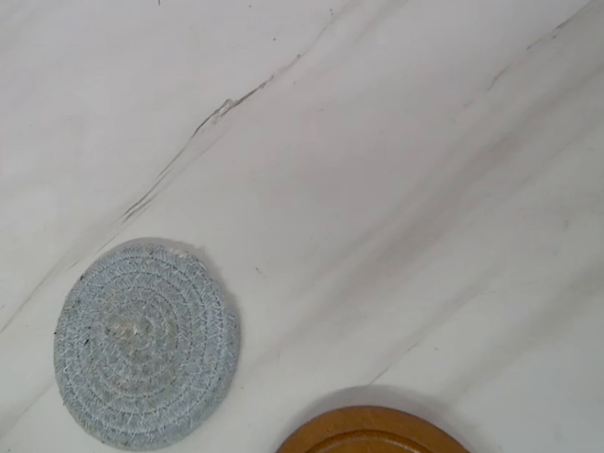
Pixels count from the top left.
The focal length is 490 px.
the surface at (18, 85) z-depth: 33 cm
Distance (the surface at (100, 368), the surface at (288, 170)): 15 cm
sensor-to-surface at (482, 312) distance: 25 cm
